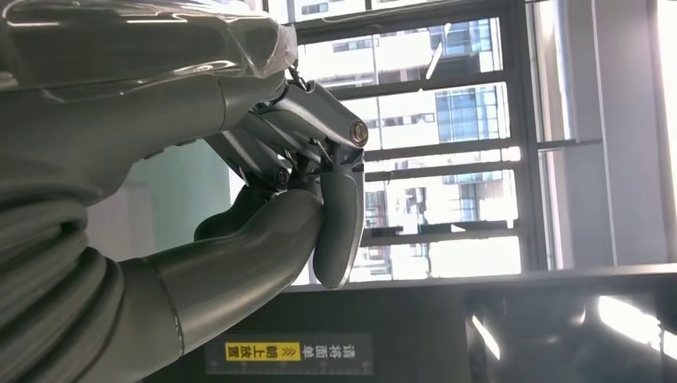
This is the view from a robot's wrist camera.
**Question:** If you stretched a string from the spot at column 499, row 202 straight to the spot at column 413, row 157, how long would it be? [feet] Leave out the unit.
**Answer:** 2

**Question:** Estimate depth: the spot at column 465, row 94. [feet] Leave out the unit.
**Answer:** 7

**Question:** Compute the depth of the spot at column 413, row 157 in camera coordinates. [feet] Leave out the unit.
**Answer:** 7

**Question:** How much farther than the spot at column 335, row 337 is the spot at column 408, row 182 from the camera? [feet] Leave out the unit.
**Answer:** 6

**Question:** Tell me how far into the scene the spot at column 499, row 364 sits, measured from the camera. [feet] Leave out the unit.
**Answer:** 1

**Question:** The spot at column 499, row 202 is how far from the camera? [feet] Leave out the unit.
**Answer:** 7

